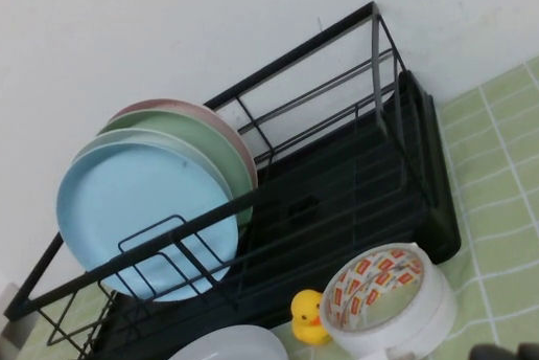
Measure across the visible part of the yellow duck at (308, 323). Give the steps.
Real size: about 4.2 cm
Edge pixels: (302, 291), (313, 344)
Size in pixels = sqrt((313 - 302)^2 + (344 - 291)^2) = 54 px
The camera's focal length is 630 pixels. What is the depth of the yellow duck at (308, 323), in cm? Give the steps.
Depth = focal length * real size / size in pixels = 630 * 4.2 / 54 = 49.0 cm
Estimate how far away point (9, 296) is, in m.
0.981
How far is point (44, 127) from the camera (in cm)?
80.0
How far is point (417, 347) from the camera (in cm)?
41.8
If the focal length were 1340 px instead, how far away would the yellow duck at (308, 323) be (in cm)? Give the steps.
Depth = focal length * real size / size in pixels = 1340 * 4.2 / 54 = 104.2 cm
